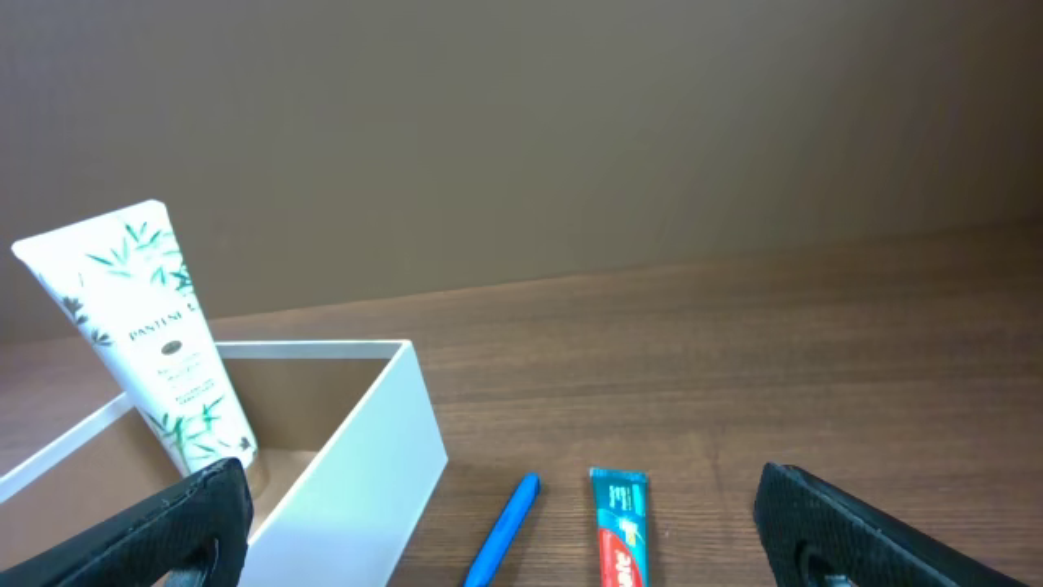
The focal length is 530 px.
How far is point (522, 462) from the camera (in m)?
0.363
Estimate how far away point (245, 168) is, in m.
0.602
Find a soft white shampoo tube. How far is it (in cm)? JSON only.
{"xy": [106, 263], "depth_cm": 29.6}
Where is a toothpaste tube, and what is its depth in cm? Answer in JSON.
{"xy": [621, 486], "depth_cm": 31.7}
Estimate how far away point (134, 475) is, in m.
0.338
